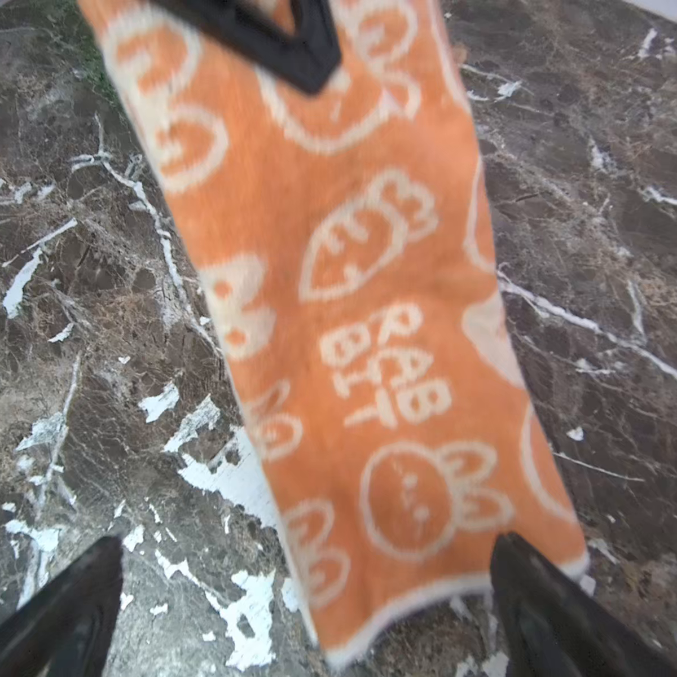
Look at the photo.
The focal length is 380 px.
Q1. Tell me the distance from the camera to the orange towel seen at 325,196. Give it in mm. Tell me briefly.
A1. Looks like 134 millimeters.

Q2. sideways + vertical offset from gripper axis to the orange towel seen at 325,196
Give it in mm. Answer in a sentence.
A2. You'd go 9 millimeters to the right and 69 millimeters up.

